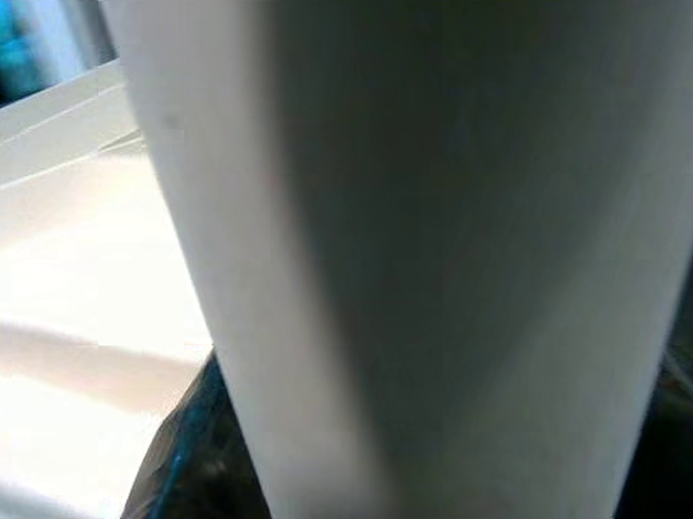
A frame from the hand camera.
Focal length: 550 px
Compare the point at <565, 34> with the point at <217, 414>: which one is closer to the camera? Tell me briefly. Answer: The closer one is the point at <565, 34>.
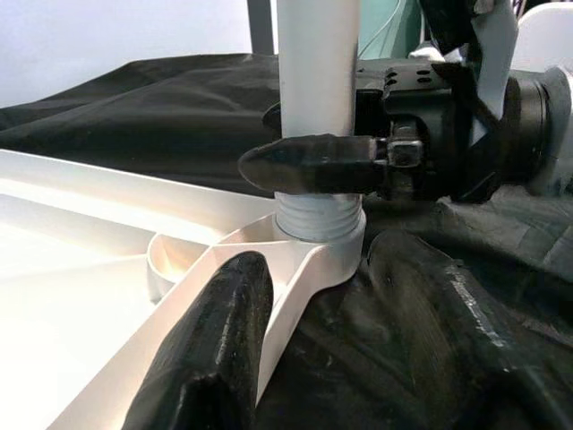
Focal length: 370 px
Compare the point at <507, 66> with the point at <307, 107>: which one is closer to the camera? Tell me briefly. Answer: The closer one is the point at <507, 66>.
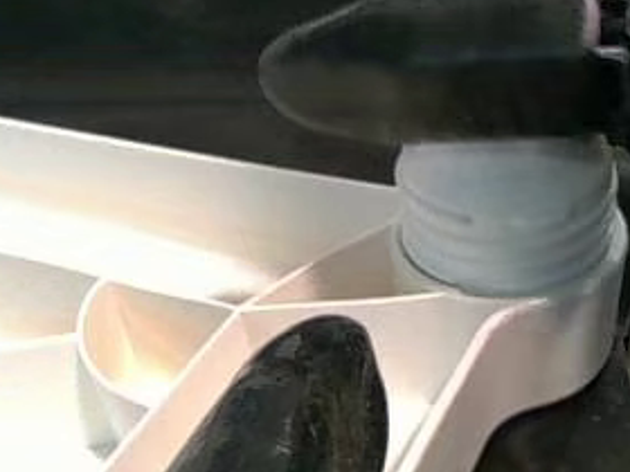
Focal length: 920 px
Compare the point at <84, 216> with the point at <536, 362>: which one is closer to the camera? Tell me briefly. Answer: The closer one is the point at <536, 362>.
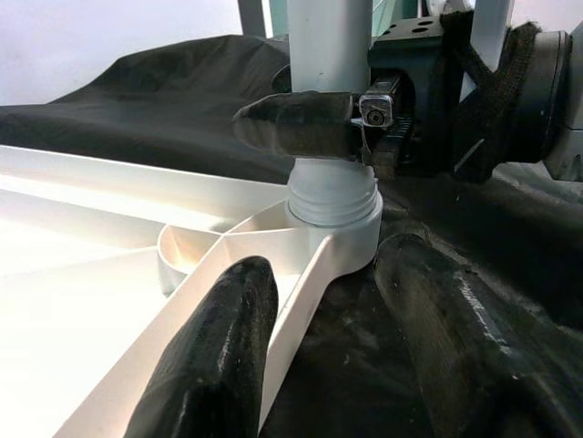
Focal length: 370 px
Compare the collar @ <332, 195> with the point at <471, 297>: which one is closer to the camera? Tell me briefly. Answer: The closer one is the point at <471, 297>.
